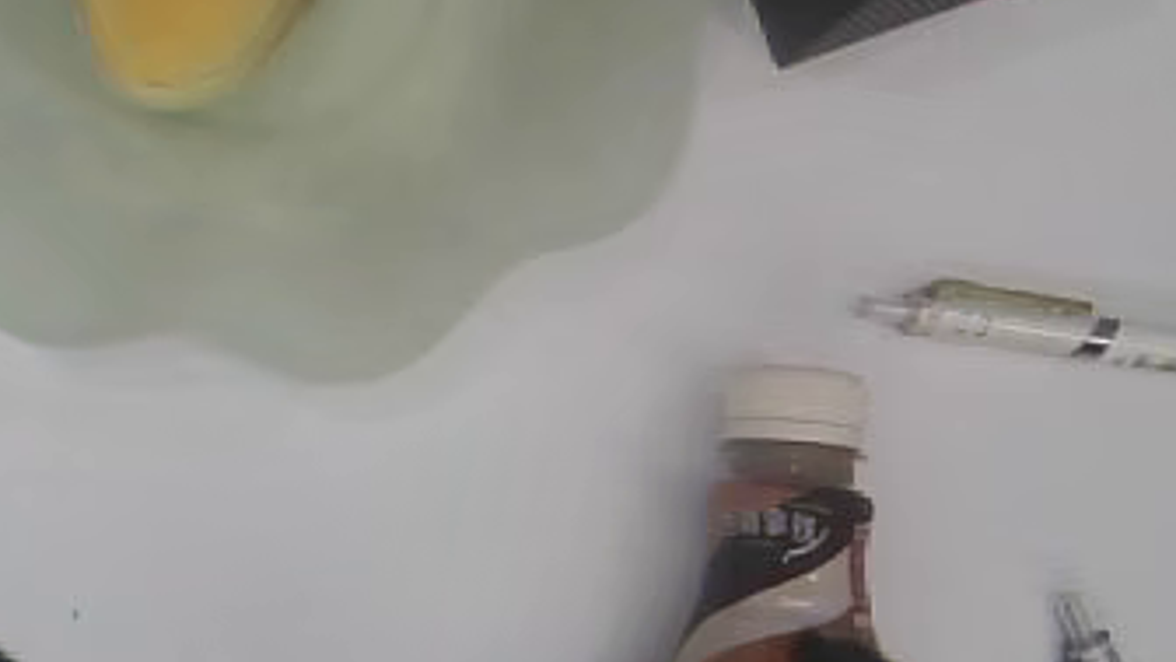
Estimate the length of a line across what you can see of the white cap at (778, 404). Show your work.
Actual size ≈ 3.1 cm
Endpoints: (725, 400), (865, 411)
Size in the image = √((865 − 725)² + (411 − 400)²) = 140 px
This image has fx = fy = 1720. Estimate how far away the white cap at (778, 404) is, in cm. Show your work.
Depth = focal length × actual size / size in the image = 1720 × 3.1 / 140 = 38.1 cm
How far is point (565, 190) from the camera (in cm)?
38.4
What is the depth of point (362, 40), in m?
0.422
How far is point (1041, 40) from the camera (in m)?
0.443
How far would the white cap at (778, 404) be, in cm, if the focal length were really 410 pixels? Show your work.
Depth = focal length × actual size / size in the image = 410 × 3.1 / 140 = 9.1 cm
